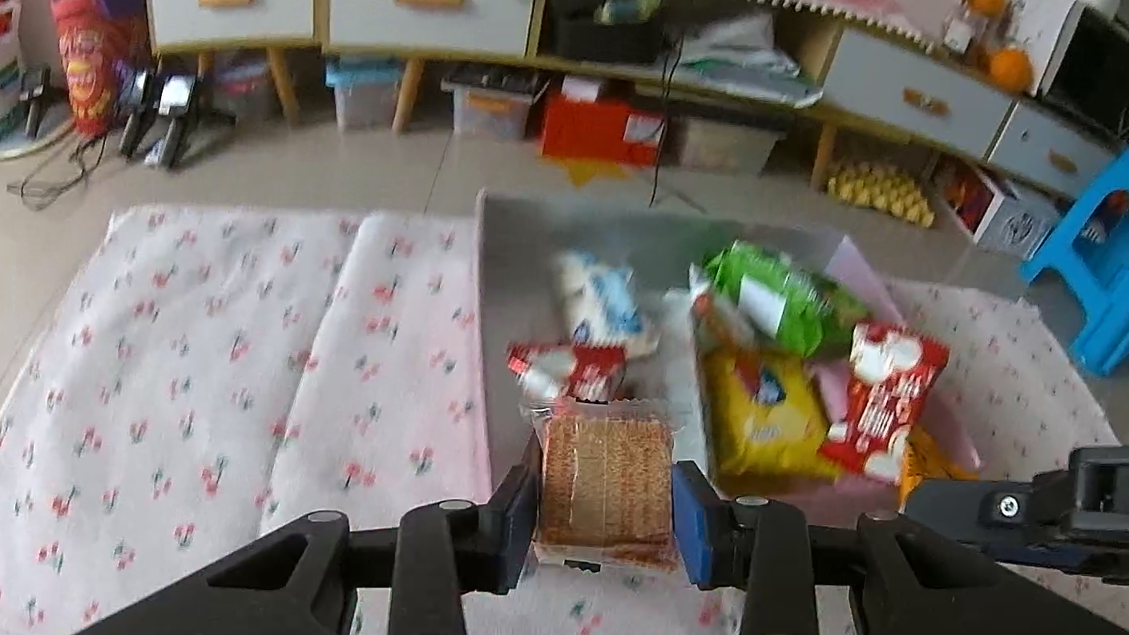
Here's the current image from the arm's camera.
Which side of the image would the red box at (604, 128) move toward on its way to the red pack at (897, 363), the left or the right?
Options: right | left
right
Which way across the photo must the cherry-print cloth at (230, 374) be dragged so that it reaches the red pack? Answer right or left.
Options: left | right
right
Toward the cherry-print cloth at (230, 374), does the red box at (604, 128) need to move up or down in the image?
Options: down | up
down
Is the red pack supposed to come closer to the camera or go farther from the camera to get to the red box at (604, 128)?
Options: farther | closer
farther
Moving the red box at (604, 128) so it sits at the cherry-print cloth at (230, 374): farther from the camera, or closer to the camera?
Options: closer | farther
closer
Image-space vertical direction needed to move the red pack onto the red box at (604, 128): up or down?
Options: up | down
up
